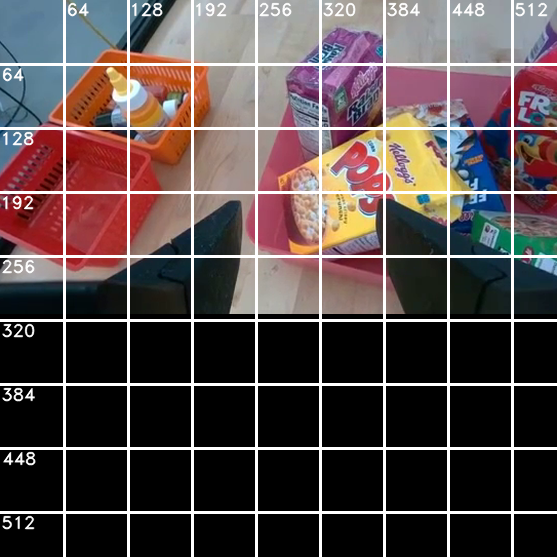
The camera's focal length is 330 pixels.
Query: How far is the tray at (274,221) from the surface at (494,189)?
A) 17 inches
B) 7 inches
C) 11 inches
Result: B
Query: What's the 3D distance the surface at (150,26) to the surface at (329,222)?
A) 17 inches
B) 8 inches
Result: A
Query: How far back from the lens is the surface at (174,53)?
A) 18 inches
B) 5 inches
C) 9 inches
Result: A
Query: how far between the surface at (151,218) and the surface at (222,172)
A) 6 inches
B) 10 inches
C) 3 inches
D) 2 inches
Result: C
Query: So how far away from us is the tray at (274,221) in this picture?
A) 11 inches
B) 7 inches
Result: A
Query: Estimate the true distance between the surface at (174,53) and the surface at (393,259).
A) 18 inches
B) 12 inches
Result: A
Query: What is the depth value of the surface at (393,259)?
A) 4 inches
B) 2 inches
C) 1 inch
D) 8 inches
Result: A
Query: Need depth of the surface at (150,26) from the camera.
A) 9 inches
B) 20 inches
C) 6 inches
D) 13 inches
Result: B
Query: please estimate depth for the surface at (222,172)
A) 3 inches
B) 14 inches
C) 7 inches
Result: B
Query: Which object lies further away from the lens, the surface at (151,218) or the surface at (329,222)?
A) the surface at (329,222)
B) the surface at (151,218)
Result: B
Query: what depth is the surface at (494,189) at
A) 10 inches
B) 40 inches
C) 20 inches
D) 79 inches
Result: A
